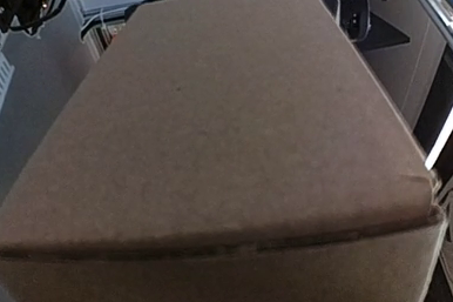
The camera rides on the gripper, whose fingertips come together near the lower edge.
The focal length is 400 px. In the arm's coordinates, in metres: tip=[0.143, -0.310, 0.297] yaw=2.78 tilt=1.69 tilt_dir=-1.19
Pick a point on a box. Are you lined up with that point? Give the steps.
Box: at (221, 215)
Where the gripper would land if it went straight down: left of the picture
Error right in the picture ≈ -0.021 m (measured in the arm's xy plane; from this camera angle, the point appears right of the landing spot)
Error up in the picture ≈ -0.056 m
Picture right, in the arm's axes = (cos(yaw), sin(yaw)) = (cos(2.78), sin(2.78)) = (-0.935, 0.354)
Picture up, in the arm's axes = (-sin(yaw), cos(yaw)) = (-0.354, -0.935)
Move = error right × picture right + error up × picture up = -0.021 × (-0.935, 0.354) + (-0.056) × (-0.354, -0.935) = (0.039, 0.045) m
Goal = tip + move = (0.143, -0.310) + (0.039, 0.045) = (0.182, -0.265) m
Distance to move = √(0.039² + 0.045²) = 0.060 m
Lined up (within 0.02 m)? 0.060 ≥ 0.02, so no
